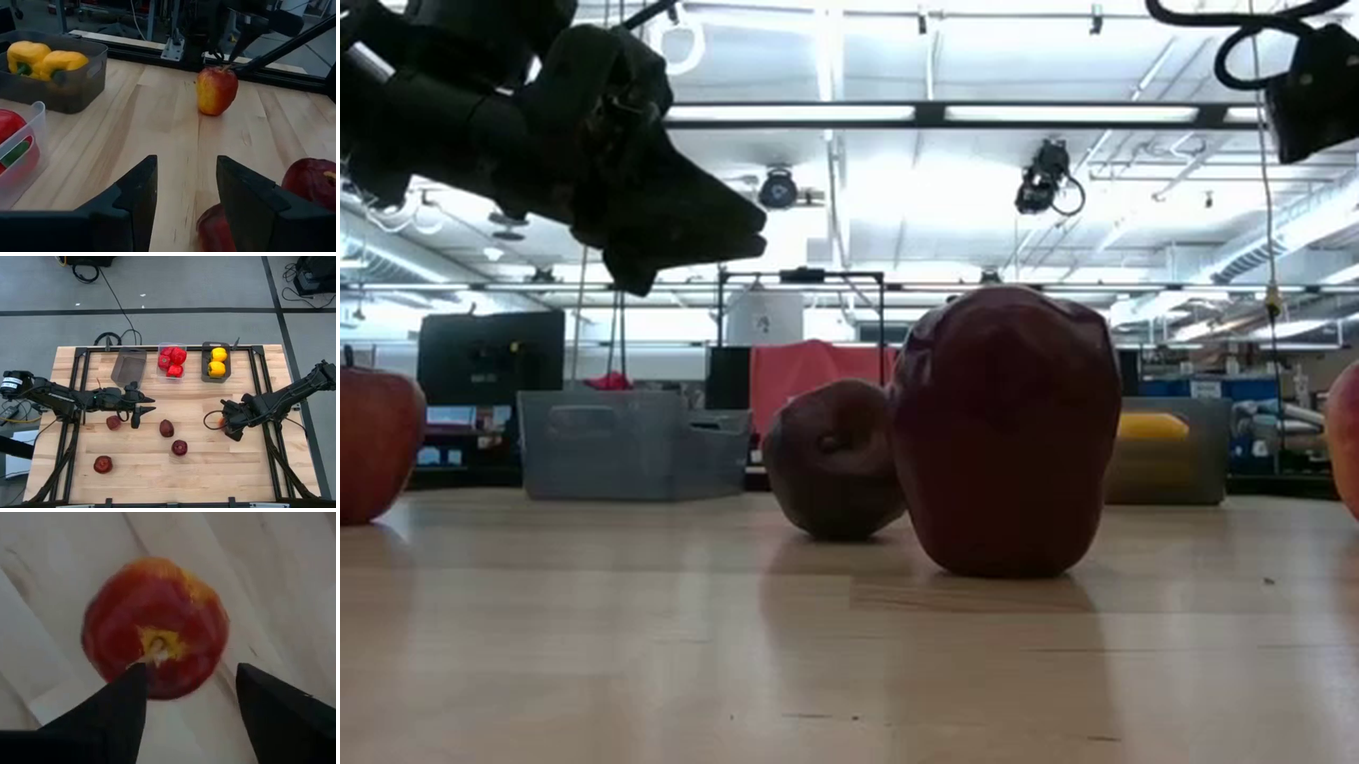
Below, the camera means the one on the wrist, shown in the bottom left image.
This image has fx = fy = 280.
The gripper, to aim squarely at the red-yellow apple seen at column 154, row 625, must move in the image up.
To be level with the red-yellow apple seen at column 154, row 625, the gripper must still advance 0.7 inches.
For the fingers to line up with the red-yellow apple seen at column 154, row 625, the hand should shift 0.7 inches left.
